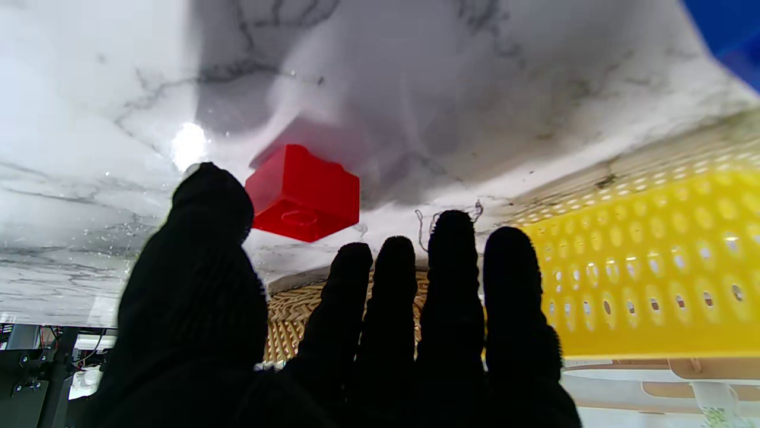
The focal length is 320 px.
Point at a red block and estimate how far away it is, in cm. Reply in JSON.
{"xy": [301, 189], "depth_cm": 10.5}
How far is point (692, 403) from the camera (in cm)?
49.1
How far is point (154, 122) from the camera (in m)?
0.10
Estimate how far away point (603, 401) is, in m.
0.55
